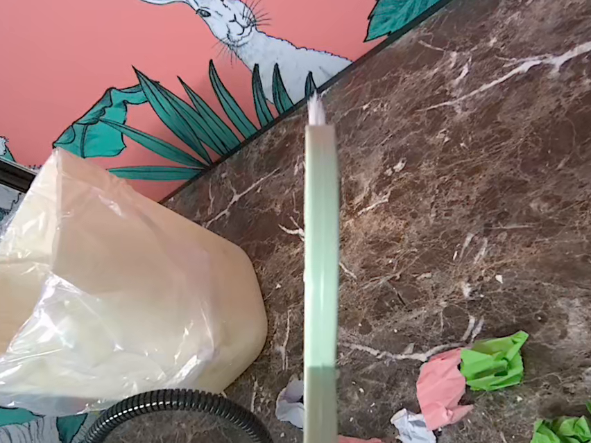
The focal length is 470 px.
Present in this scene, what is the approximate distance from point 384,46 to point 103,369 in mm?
497

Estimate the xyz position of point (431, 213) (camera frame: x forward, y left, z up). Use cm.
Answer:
(47.1, -13.8, 0.5)

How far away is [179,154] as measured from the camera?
0.878 meters

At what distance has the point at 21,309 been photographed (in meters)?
0.552

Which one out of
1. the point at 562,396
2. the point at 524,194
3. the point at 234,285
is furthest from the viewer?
the point at 234,285

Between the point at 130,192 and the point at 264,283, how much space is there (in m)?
0.203

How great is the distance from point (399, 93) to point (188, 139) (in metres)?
0.410

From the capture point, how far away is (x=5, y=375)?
433 millimetres

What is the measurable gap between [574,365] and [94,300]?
1.301 ft

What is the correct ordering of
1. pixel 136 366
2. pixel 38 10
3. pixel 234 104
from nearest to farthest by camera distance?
pixel 136 366
pixel 38 10
pixel 234 104

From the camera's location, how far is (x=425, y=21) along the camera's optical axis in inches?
22.71

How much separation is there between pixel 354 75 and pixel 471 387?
412 millimetres

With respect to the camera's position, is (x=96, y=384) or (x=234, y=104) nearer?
(x=96, y=384)

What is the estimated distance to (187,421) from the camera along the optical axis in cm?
64.3

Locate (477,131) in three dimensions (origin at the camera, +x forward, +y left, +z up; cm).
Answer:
(46.6, -18.0, 8.0)

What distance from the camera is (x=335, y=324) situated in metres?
0.100

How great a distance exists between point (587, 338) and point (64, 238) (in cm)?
43.4

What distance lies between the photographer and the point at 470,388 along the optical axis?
14.75 inches

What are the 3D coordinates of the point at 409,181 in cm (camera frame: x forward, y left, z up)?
(50.7, -12.4, 3.7)

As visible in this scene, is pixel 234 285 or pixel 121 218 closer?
pixel 121 218

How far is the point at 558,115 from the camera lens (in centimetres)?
41.3

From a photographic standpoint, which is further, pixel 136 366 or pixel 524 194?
pixel 136 366

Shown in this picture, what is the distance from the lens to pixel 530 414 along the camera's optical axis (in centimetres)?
33.5
